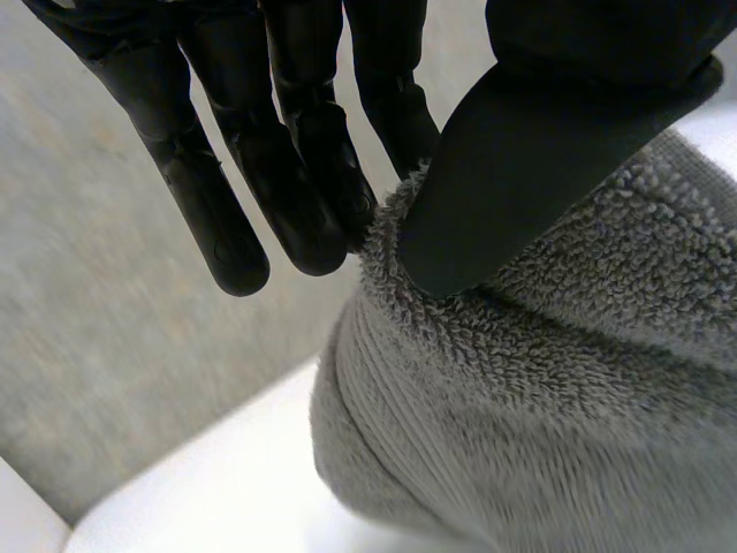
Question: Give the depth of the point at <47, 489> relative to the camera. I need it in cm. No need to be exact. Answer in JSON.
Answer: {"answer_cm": 59}

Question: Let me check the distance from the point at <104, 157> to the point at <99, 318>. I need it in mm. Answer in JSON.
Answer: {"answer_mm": 207}

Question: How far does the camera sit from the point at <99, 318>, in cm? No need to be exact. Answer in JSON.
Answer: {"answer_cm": 59}

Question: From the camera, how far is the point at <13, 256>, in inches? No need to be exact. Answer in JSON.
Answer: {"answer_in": 21}

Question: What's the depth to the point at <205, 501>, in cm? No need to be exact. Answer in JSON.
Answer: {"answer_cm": 49}

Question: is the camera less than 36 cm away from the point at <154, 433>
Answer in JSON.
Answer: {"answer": false}

